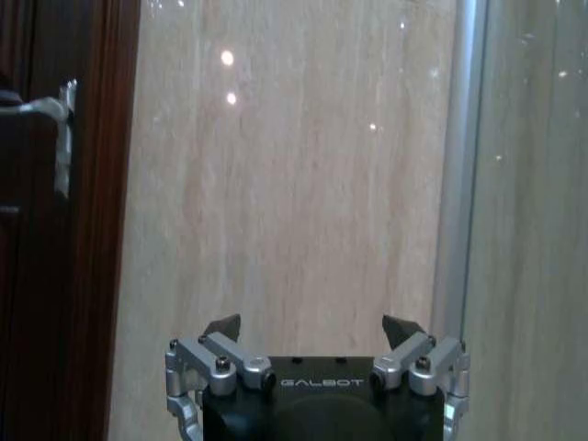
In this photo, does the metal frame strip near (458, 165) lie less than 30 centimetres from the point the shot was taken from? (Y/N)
N.
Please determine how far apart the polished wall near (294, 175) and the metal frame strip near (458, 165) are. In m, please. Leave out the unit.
0.293
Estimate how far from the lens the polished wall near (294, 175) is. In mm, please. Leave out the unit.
484
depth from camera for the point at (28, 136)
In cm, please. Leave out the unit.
48.2
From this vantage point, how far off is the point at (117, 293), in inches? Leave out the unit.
16.2
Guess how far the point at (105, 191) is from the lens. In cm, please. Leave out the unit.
40.1
